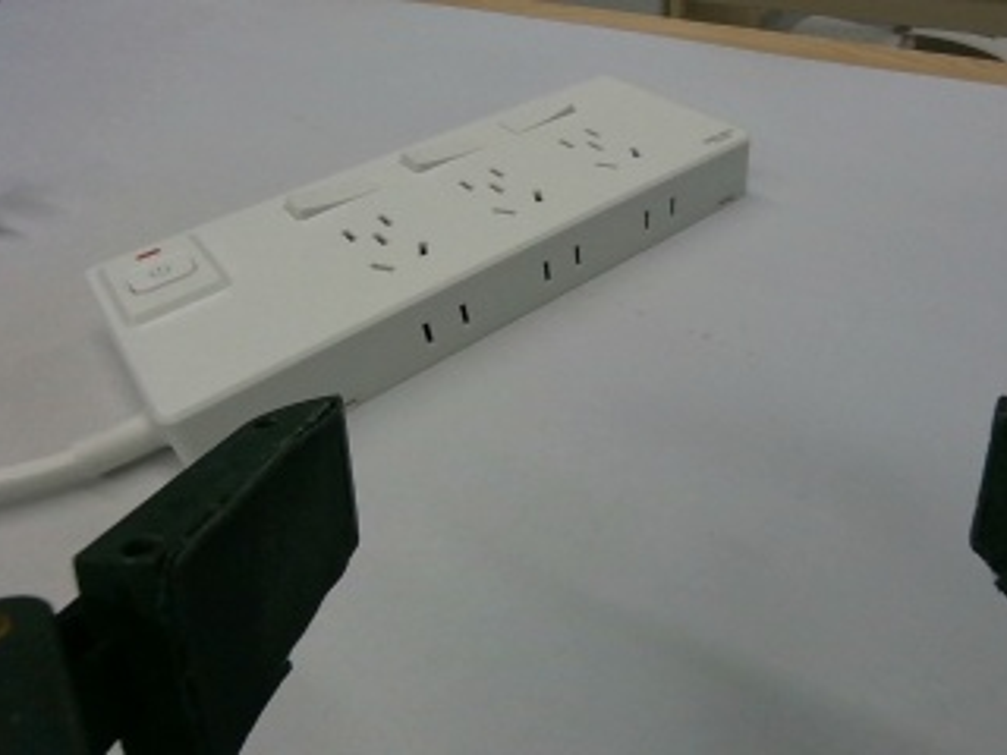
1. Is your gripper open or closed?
Open
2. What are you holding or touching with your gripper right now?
Nothing
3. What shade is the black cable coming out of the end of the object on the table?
White
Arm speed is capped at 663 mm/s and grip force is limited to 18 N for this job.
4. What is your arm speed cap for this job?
663 mm/s
5. How long is the power strip near 420,262, as best you can tell?
207 millimetres end to end.
